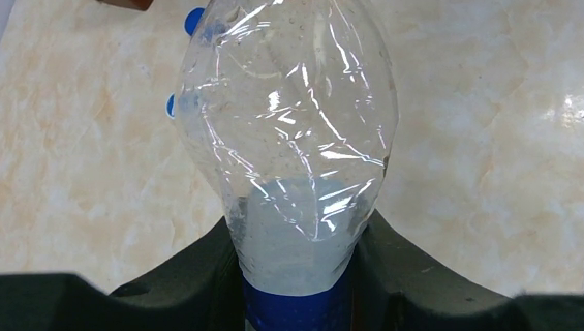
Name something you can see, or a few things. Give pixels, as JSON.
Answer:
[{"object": "clear plastic bottle", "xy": [286, 95]}]

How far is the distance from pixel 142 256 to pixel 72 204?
117 mm

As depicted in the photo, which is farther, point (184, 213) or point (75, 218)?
point (75, 218)

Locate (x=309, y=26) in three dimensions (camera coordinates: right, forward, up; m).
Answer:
(0.004, 0.092, 0.029)

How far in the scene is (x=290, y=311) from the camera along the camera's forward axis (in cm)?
9.8

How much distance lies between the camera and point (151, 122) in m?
0.442

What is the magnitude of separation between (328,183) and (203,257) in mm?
30

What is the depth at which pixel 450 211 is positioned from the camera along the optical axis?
0.972 ft

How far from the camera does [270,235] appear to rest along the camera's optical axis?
91 mm

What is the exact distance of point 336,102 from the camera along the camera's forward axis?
0.298 feet

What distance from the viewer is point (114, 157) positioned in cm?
45.6

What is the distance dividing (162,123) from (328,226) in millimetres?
372

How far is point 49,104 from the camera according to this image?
528 millimetres

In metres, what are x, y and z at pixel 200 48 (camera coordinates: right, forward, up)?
(-0.020, 0.096, 0.025)

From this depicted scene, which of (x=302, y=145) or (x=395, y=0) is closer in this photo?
(x=302, y=145)

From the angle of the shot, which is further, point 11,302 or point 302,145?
point 302,145

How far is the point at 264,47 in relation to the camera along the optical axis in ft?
0.299

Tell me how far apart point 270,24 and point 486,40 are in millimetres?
265
